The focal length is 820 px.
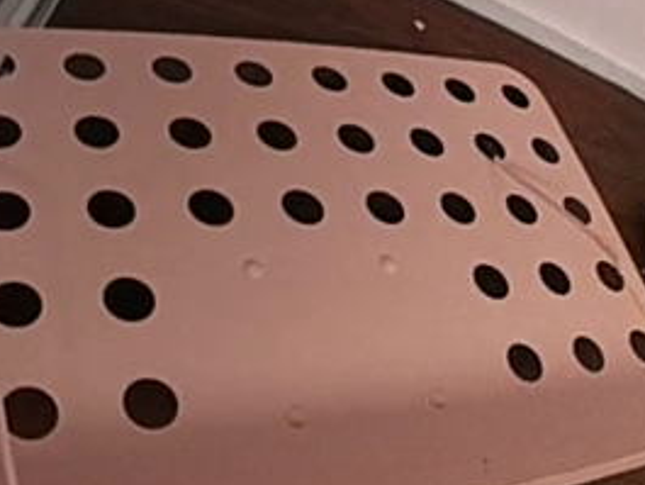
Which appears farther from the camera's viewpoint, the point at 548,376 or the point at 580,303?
the point at 580,303

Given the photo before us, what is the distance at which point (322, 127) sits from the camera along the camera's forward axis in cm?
39.9

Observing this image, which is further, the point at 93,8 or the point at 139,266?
the point at 93,8

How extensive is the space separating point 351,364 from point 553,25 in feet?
1.110

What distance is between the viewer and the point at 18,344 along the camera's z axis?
27.1 centimetres

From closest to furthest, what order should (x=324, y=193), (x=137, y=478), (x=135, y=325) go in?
1. (x=137, y=478)
2. (x=135, y=325)
3. (x=324, y=193)

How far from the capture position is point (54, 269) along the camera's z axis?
295 millimetres

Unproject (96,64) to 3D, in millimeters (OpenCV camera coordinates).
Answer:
(-107, -85, 373)

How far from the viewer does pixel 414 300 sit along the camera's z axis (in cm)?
35.6

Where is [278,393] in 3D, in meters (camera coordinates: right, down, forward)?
(-0.016, 0.056, 0.301)

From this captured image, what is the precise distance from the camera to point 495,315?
1.212ft

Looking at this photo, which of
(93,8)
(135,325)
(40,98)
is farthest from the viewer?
(93,8)

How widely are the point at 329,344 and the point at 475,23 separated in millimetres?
284

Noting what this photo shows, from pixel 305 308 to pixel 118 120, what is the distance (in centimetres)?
11.8

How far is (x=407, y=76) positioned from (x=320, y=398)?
0.717ft

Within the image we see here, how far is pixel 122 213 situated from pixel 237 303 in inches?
2.46

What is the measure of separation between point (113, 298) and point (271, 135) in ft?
0.410

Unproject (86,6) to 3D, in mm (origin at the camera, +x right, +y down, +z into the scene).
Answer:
(-131, -133, 434)

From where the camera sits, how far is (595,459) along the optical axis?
0.337m

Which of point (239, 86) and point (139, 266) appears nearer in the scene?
point (139, 266)

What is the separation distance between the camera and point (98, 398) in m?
0.270

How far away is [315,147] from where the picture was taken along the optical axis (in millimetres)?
389

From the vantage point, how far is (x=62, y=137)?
13.14 inches
